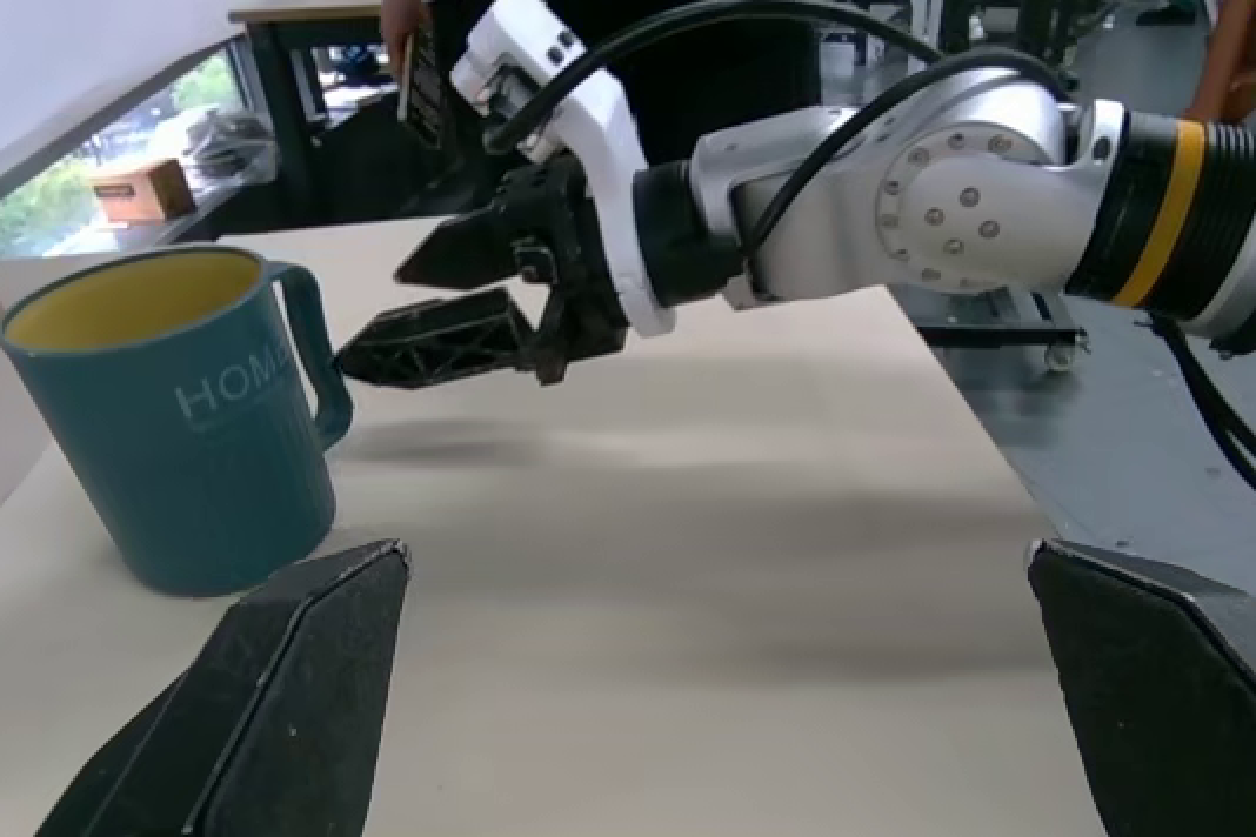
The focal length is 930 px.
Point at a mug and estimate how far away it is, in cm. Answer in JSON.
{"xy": [186, 417], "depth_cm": 28.3}
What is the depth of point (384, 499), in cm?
36.0
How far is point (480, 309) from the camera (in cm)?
34.1
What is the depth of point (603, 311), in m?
0.33
